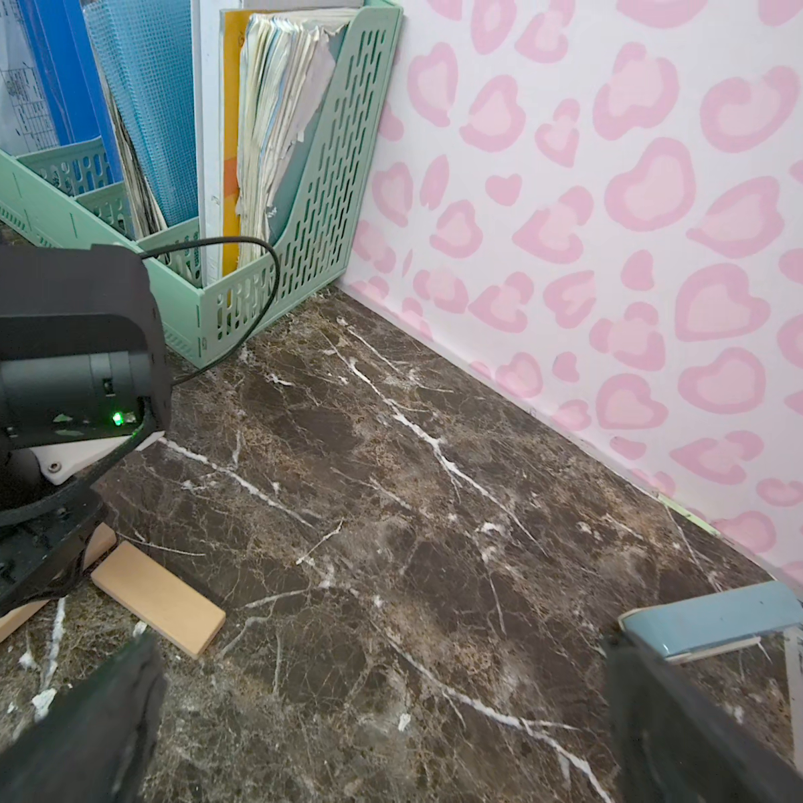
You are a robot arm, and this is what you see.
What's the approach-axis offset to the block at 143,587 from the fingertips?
About 16 cm along the axis.
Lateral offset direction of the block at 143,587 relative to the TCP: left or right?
I'd say left.
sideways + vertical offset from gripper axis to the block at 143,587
The gripper should go 16 cm to the left and 15 cm down.
